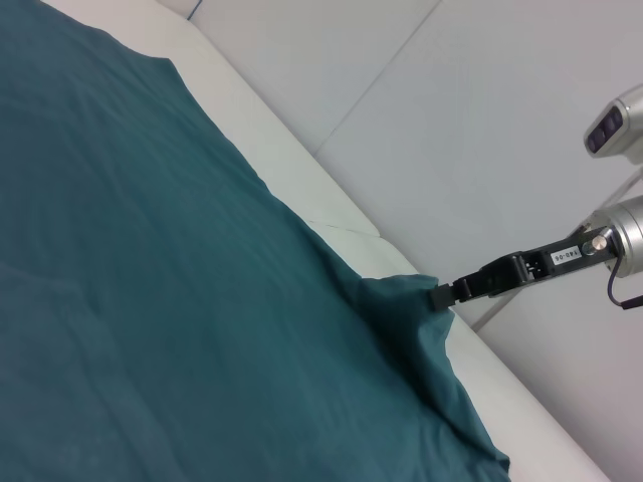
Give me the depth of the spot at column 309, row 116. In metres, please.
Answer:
~1.002 m
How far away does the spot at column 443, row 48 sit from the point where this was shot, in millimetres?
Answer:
~872 mm
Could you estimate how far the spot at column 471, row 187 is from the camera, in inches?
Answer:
~33.6 in
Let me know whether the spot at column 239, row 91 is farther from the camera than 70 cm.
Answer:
yes
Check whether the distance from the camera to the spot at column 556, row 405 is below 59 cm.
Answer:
no
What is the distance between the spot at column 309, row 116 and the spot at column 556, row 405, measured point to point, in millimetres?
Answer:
~564 mm
